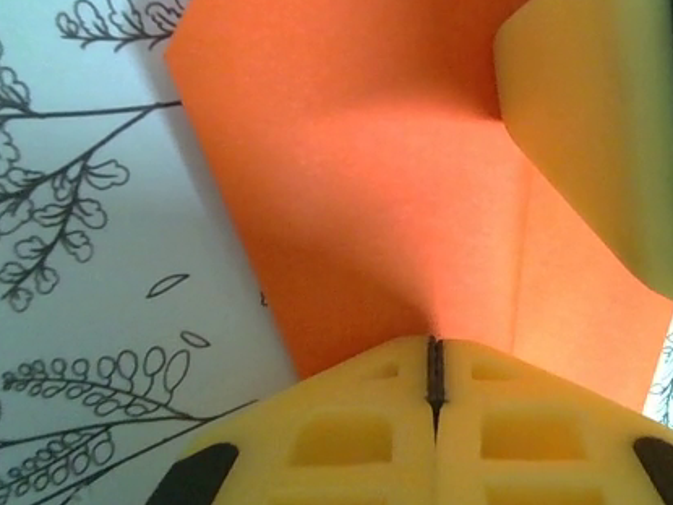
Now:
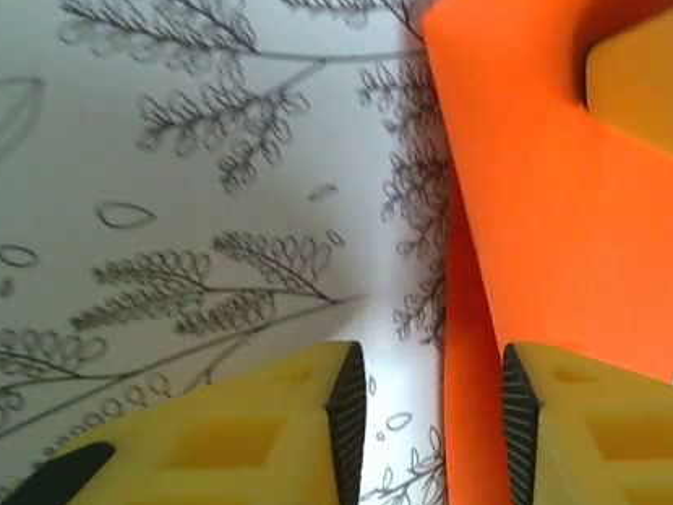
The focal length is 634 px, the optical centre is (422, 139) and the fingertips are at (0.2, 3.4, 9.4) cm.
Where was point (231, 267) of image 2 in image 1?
[36, 407]
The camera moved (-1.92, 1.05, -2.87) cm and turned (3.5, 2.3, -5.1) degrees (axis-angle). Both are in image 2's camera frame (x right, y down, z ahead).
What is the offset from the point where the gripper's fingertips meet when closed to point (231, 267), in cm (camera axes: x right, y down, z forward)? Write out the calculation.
Match in image 1: (36, 407)
Lens distortion: small
With the camera's turn undone = (36, 407) rotated by (-3.5, -2.3, 5.1) degrees = (-37, 423)
Parallax in x = -37 - 231 = -268 px
Pixels from centre = -37 - 422 = -459 px
Depth = (focal length × move right - pixels from centre × move ahead) / parallax = (634 × (-1.92) - (-459) × (-2.87)) / (-268) = (-1217.28 - 1317.33) / (-268) = -2534.61 / (-268) = 9.5 cm
Right of the camera = (x - centre x) × depth / focal length = (231 - 422) × 9.5 / 634 = -2.9 cm
Down from the camera = (y - centre y) × depth / focal length = (267 - 139) × 9.5 / 634 = 1.9 cm
Offset = (right, down, depth) - fingertips = (-2.9, 1.9, 9.5) - (0.2, 3.4, 9.4) = (-3.1, -1.5, 0.1) cm
Is that point where the fingertips would close? maybe
